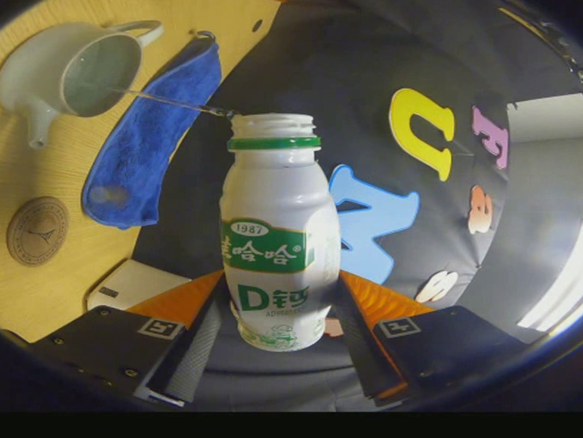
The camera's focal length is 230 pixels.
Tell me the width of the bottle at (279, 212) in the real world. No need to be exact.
6 cm
